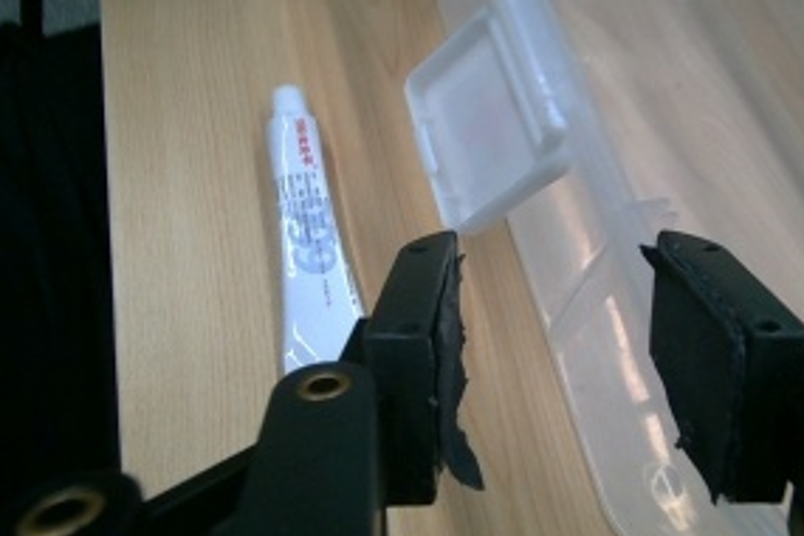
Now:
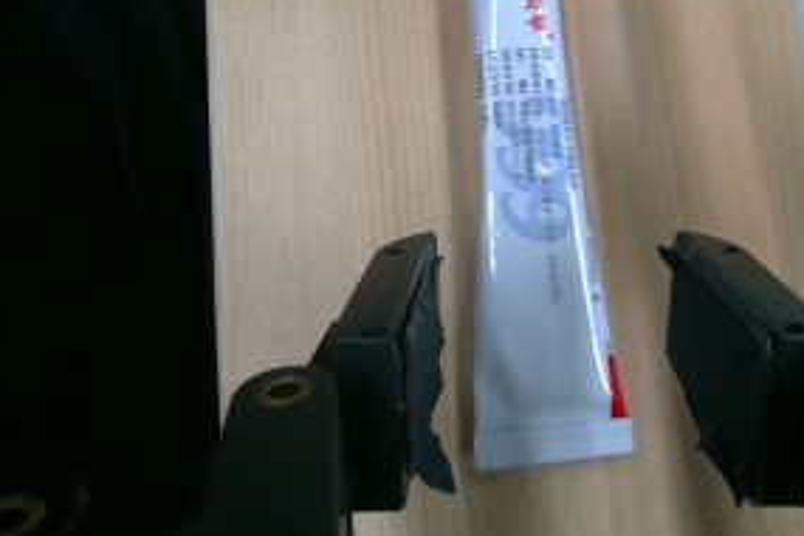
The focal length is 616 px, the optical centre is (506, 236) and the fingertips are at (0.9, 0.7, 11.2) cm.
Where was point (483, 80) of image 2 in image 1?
[279, 192]
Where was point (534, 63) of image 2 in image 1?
[307, 180]
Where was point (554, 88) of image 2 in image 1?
[319, 193]
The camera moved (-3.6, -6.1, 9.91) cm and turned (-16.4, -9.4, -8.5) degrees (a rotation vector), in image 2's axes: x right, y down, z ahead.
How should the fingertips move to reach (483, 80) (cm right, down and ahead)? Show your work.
In image 1: (279, 192)
Lens distortion: small
With the camera's turn undone = (279, 192) rotated by (16.4, 9.4, 8.5) degrees = (399, -15)
Shift in y = -15 - 80 = -95 px
Pixels from centre = -15 - 236 = -251 px
Depth = (focal length * move down - pixels from centre * move ahead) / shift = (616 * (-6.1) - (-251) * 9.91) / (-95) = (-3757.6 - (-2487.41)) / (-95) = -1270.19 / (-95) = 13.4 cm
Right of the camera = (x - centre x) * depth / focal length = (483 - 506) * 13.4 / 616 = -0.5 cm
Down from the camera = (y - centre y) * depth / focal length = (80 - 236) * 13.4 / 616 = -3.4 cm
Offset = (right, down, depth) - fingertips = (-0.5, -3.4, 13.4) - (0.9, 0.7, 11.2) = (-1.4, -4.1, 2.2) cm
Would the fingertips close on that exact spot? no
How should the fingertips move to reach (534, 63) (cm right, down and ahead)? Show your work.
In image 1: (307, 180)
Lens distortion: small
With the camera's turn undone = (307, 180) rotated by (16.4, 9.4, 8.5) degrees = (428, -25)
Shift in x = 428 - 534 = -106 px
Pixels from centre = 428 - 506 = -78 px
Depth = (focal length * move right - pixels from centre * move ahead) / shift = (616 * (-3.6) - (-78) * 9.91) / (-106) = (-2217.6 - (-772.98)) / (-106) = -1444.62 / (-106) = 13.6 cm
Right of the camera = (x - centre x) * depth / focal length = (534 - 506) * 13.6 / 616 = 0.6 cm
Down from the camera = (y - centre y) * depth / focal length = (63 - 236) * 13.6 / 616 = -3.8 cm
Offset = (right, down, depth) - fingertips = (0.6, -3.8, 13.6) - (0.9, 0.7, 11.2) = (-0.3, -4.5, 2.4) cm
Would the fingertips close on that exact spot? no
